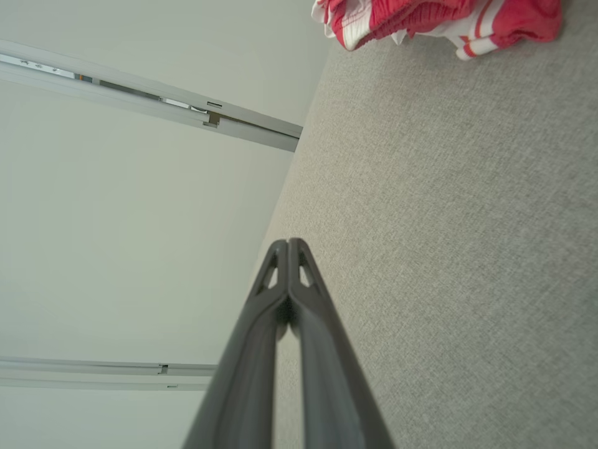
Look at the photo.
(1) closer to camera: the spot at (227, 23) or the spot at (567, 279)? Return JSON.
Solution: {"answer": "spot at (567, 279)"}
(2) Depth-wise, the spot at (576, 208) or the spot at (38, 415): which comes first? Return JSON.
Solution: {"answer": "spot at (576, 208)"}
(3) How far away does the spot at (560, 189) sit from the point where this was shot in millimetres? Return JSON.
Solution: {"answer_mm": 138}
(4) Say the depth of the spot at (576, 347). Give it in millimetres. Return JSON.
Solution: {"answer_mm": 127}
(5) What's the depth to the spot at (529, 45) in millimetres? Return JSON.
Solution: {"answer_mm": 158}
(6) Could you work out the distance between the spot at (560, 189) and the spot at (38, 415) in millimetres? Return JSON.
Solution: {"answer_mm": 1523}
